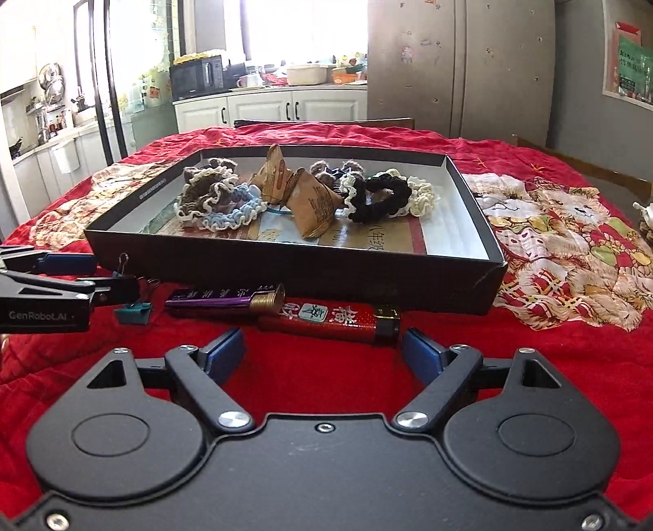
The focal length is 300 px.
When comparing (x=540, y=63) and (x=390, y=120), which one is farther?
(x=540, y=63)

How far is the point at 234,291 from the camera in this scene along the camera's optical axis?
7.00 inches

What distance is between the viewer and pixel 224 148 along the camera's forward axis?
0.36 metres

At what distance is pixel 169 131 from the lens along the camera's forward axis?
1.95m

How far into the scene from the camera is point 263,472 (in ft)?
0.14

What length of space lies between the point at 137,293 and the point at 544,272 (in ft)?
0.99

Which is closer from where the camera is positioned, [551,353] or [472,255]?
[551,353]

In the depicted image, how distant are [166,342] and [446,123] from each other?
1.40 meters

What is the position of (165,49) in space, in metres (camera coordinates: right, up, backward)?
(-1.189, 1.558, -1.662)

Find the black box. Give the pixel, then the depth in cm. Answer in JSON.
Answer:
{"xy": [286, 268], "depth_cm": 17.5}

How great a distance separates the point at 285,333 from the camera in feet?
0.55

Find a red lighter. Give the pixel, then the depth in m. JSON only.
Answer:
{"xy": [327, 321], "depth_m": 0.163}

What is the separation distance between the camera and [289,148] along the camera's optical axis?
1.155 feet

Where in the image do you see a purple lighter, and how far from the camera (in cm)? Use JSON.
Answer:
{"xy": [223, 300], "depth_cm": 17.2}

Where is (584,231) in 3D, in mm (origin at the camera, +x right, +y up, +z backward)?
(296, 29, -251)

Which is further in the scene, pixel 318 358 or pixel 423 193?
pixel 423 193

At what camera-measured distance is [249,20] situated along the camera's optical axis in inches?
69.14

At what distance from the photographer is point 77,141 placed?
1.89 metres

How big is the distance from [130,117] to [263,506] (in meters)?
2.24

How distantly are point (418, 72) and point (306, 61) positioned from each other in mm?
1082
